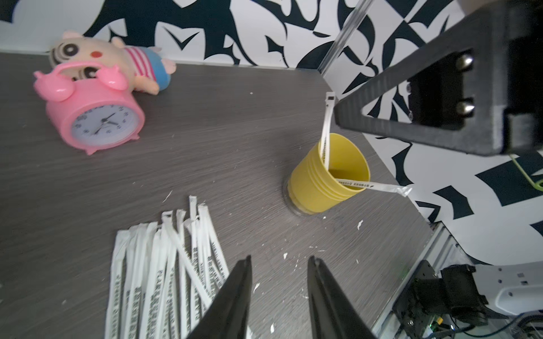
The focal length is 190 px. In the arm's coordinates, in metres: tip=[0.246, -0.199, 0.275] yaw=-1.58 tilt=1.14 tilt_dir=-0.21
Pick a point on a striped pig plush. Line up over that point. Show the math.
Striped pig plush: at (148, 69)
Spot straight below the gripper: (206, 296)
Offset right in the picture ≈ -0.190 m
Offset up in the picture ≈ 0.332 m
Picture right, in the arm's axes = (cos(yaw), sin(yaw)) = (cos(-1.58), sin(-1.58)) = (-0.009, -1.000)
Picture up, in the arm's axes = (-sin(yaw), cos(yaw)) = (1.000, -0.009)
Move = offset right · picture right + offset up · picture up = -0.190 · (-0.009, -1.000) + 0.332 · (1.000, -0.009) = (0.334, 0.187) m
Target = tip + move = (0.246, -0.199) + (0.334, 0.187) = (0.580, -0.012) m
Distance to move = √(0.334² + 0.187²) = 0.383 m
Lined up already (within 0.02 m)? 0.383 ≥ 0.02, so no
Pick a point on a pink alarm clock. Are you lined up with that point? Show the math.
Pink alarm clock: at (95, 113)
Spot straight below the gripper: (206, 296)
Offset right in the picture ≈ -0.210 m
Offset up in the picture ≈ 0.199 m
Picture right, in the arm's axes = (cos(yaw), sin(yaw)) = (cos(-1.58), sin(-1.58)) = (-0.009, -1.000)
Picture up, in the arm's axes = (-sin(yaw), cos(yaw)) = (1.000, -0.009)
Move = offset right · picture right + offset up · picture up = -0.210 · (-0.009, -1.000) + 0.199 · (1.000, -0.009) = (0.201, 0.208) m
Target = tip + move = (0.246, -0.199) + (0.201, 0.208) = (0.447, 0.009) m
Distance to move = √(0.201² + 0.208²) = 0.289 m
Lined up (within 0.02 m)? 0.289 ≥ 0.02, so no
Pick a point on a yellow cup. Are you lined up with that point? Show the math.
Yellow cup: at (314, 191)
Spot straight below the gripper: (206, 296)
Offset right in the picture ≈ 0.147 m
Offset up in the picture ≈ 0.150 m
Picture right, in the arm's axes = (cos(yaw), sin(yaw)) = (cos(-1.58), sin(-1.58)) = (-0.009, -1.000)
Picture up, in the arm's axes = (-sin(yaw), cos(yaw)) = (1.000, -0.009)
Move = offset right · picture right + offset up · picture up = 0.147 · (-0.009, -1.000) + 0.150 · (1.000, -0.009) = (0.149, -0.148) m
Target = tip + move = (0.246, -0.199) + (0.149, -0.148) = (0.395, -0.347) m
Distance to move = √(0.149² + (-0.148)²) = 0.210 m
Lined up (within 0.02 m)? 0.210 ≥ 0.02, so no
